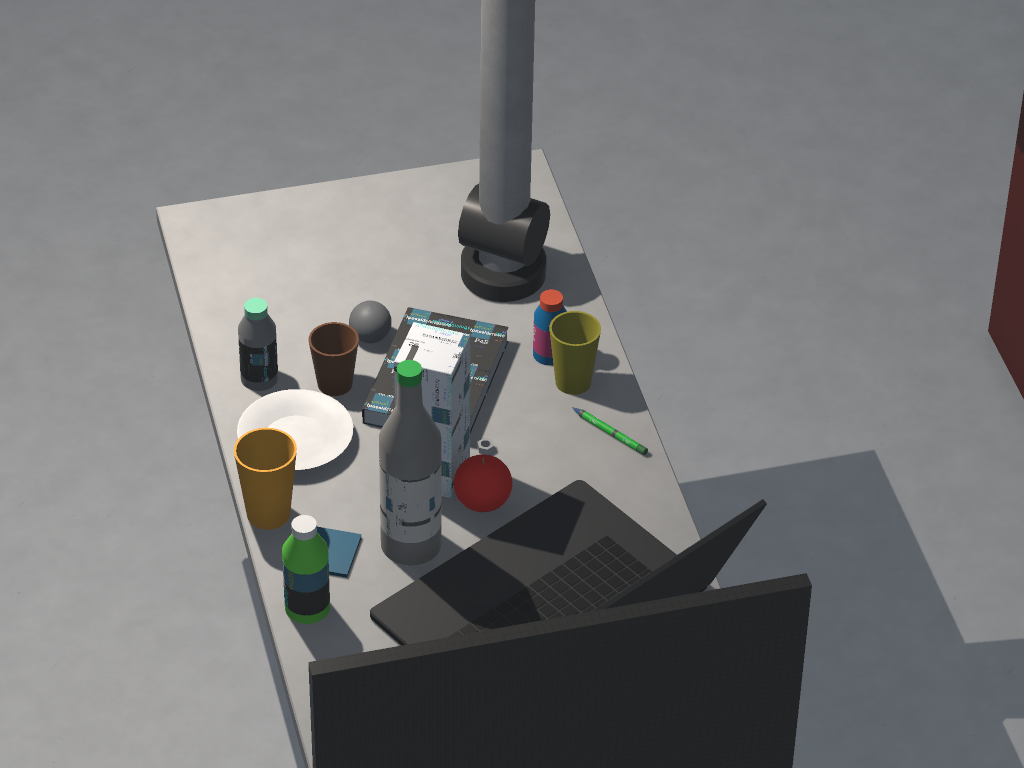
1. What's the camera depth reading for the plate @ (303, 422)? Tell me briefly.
4.41 m, roughly.
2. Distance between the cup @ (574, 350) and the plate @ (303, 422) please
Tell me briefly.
Just about 0.36 m.
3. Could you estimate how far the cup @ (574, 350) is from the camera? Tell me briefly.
4.40 m.
